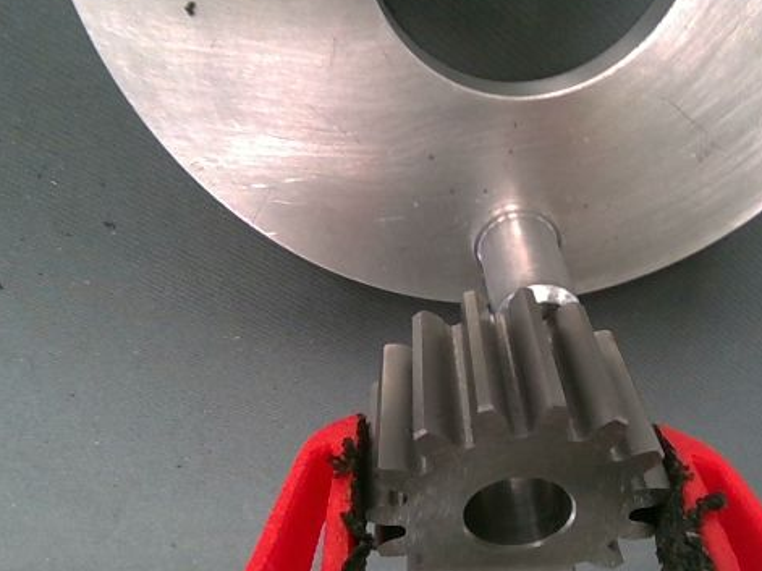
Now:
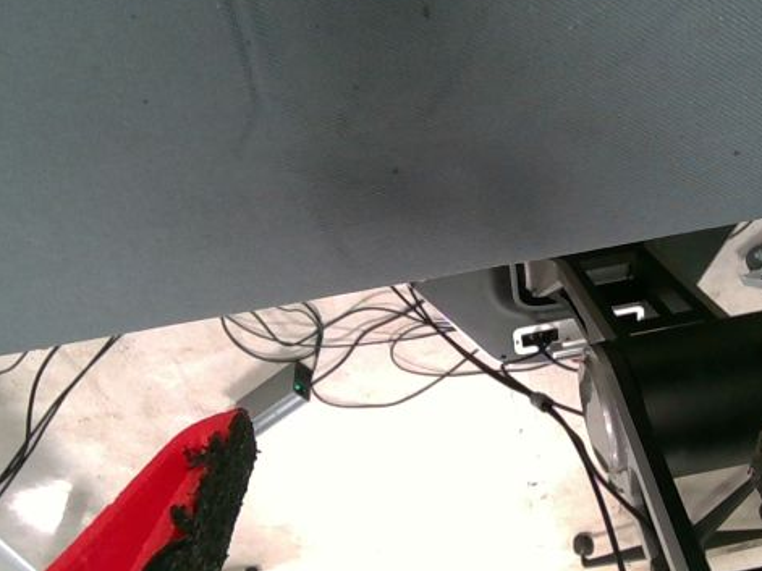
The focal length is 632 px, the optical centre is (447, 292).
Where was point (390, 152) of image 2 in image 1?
out of view
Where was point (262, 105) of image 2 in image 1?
out of view
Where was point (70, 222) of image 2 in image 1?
out of view
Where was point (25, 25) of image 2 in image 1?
out of view
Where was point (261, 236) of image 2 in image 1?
out of view
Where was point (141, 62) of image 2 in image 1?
out of view
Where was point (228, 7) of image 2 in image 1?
out of view
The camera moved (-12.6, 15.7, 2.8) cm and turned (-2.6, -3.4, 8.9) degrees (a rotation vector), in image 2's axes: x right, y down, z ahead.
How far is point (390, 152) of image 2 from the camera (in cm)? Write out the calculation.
Match in image 1: out of view, so can't triangulate
Estimated depth ≈ 18.2 cm
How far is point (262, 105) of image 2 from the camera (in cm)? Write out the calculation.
Match in image 1: out of view, so can't triangulate
Estimated depth ≈ 16.9 cm
